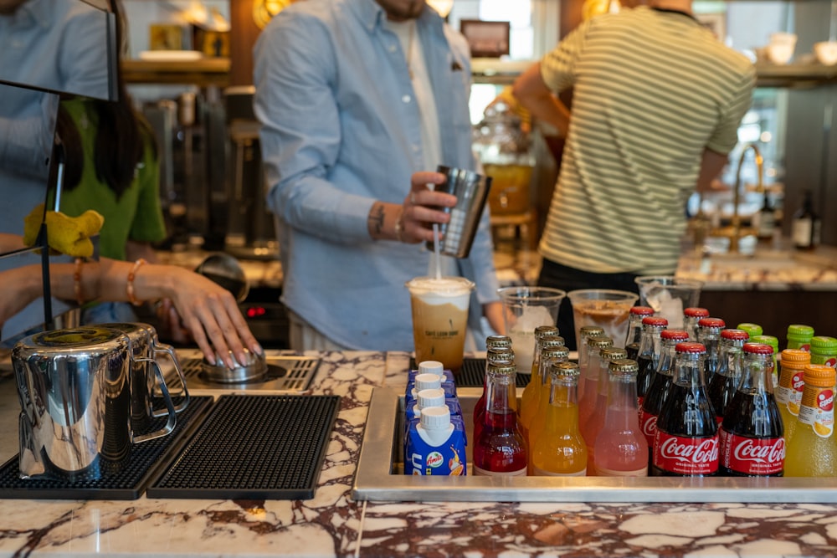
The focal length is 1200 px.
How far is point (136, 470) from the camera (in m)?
1.254
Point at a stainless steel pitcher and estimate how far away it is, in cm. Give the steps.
Pixel: (77, 403)
Endpoints: (75, 328), (80, 478)
Size in pixels = √((80 - 75)² + (478 - 328)²) = 150 px
Physical size ≈ 15.4 cm
Depth = focal length · physical size / size in pixels = 1200 · 15.4 / 150 = 123.2 cm
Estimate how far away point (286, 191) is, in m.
1.966
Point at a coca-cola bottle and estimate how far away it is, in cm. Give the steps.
Pixel: (659, 386)
Endpoints: (649, 468), (673, 330)
Size in pixels = √((673 - 649)² + (468 - 330)²) = 140 px
Physical size ≈ 15.4 cm
Depth = focal length · physical size / size in pixels = 1200 · 15.4 / 140 = 132.0 cm
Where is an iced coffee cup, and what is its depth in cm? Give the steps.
Pixel: (440, 318)
Endpoints: (439, 278), (446, 368)
Size in pixels = √((446 - 439)² + (368 - 278)²) = 90 px
Physical size ≈ 12.1 cm
Depth = focal length · physical size / size in pixels = 1200 · 12.1 / 90 = 161.3 cm
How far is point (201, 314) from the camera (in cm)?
156.5
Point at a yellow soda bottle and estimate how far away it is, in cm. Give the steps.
Pixel: (561, 427)
Endpoints: (557, 475), (566, 361)
Size in pixels = √((566 - 557)² + (475 - 361)²) = 114 px
Physical size ≈ 12.0 cm
Depth = focal length · physical size / size in pixels = 1200 · 12.0 / 114 = 126.3 cm
